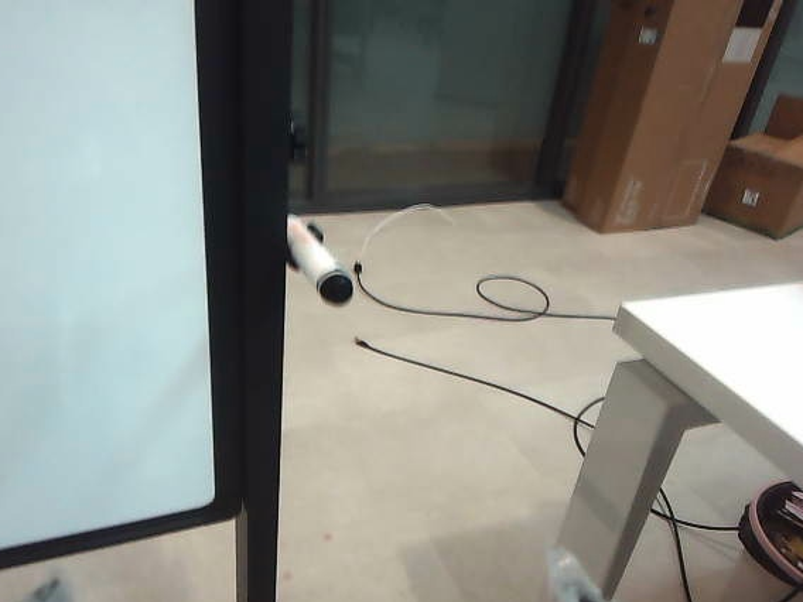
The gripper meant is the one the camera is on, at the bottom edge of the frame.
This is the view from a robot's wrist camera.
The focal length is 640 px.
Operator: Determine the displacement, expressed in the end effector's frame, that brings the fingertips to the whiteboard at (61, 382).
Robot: Left 145 millimeters, then down 100 millimeters, then forward 190 millimeters.
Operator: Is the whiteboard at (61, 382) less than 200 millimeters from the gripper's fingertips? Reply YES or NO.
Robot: NO.
